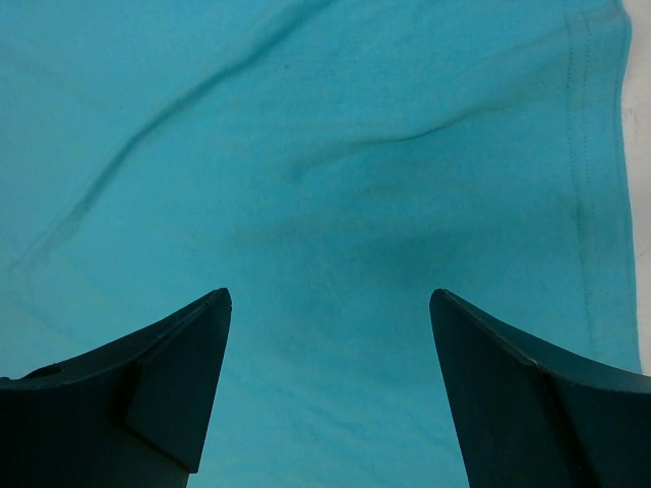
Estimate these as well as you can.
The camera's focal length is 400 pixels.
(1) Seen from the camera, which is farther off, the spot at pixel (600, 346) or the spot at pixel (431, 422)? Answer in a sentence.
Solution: The farther one is the spot at pixel (431, 422).
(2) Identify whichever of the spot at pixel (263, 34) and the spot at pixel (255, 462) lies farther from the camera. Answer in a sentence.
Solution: The spot at pixel (255, 462) is further.
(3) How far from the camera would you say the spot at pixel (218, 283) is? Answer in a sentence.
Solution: It's about 24.1 centimetres away.
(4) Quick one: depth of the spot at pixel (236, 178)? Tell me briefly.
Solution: Maybe 22.3 centimetres.
